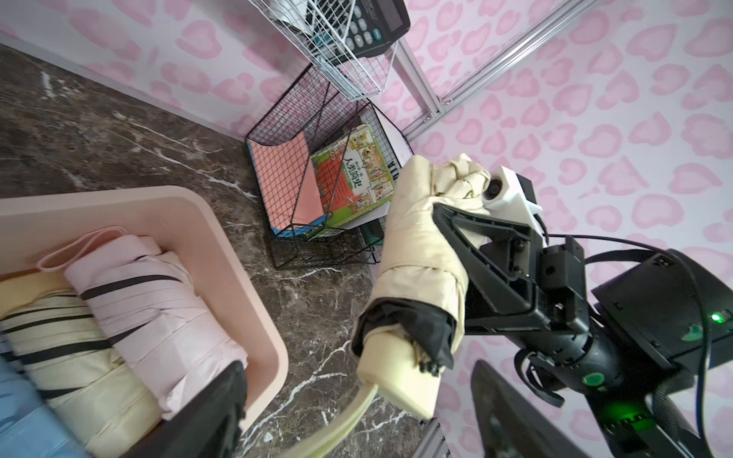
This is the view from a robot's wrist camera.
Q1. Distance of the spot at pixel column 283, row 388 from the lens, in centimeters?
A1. The spot at pixel column 283, row 388 sits about 40.2cm away.

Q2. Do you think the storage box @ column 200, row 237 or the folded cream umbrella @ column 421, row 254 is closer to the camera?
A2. Looks like the folded cream umbrella.

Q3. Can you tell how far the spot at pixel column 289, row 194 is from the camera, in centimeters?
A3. Depth: 57.0cm.

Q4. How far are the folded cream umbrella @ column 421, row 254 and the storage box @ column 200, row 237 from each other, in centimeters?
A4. About 23.0cm apart.

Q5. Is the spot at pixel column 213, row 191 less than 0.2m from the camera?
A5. No.

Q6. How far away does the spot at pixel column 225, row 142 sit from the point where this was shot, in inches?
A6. Roughly 20.9in from the viewpoint.

